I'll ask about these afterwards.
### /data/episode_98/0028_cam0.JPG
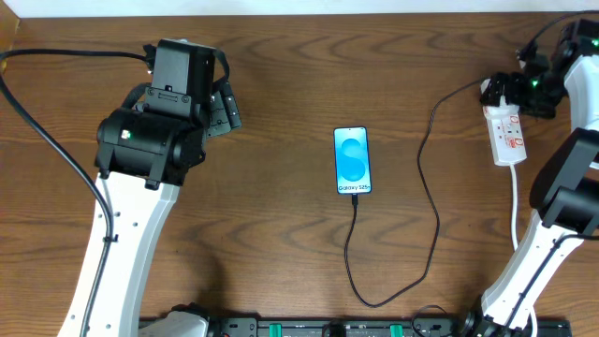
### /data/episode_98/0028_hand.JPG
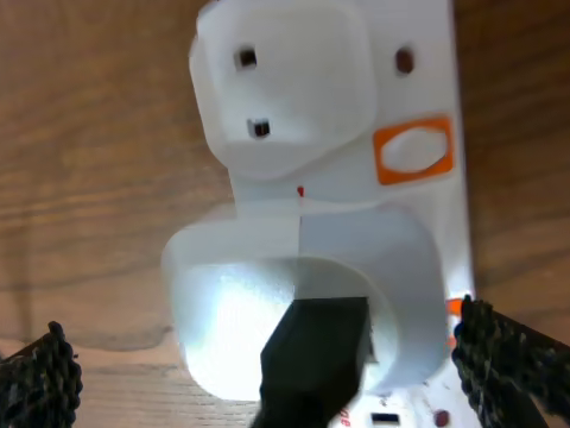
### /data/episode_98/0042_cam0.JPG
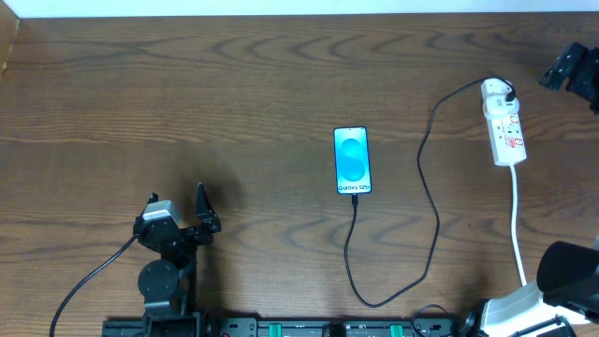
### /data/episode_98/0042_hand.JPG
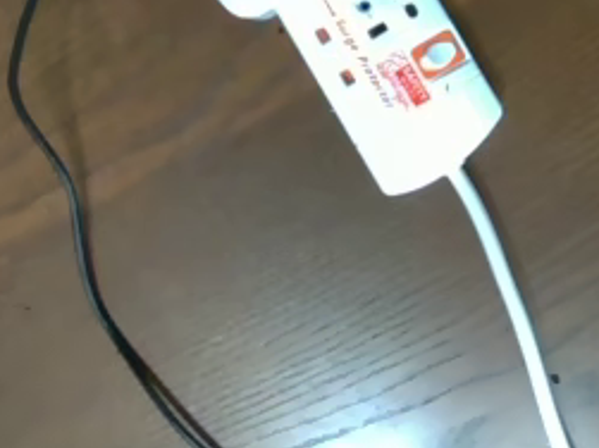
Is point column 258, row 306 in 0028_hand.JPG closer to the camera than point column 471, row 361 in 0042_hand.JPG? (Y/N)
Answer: Y
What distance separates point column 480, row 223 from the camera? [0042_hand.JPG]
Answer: 36.4 cm
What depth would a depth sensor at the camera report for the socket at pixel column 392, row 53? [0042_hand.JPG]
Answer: 34.4 cm
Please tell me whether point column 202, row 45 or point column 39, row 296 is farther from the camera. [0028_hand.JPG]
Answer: Point column 39, row 296
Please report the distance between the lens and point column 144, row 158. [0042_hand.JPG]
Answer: 39.9 cm
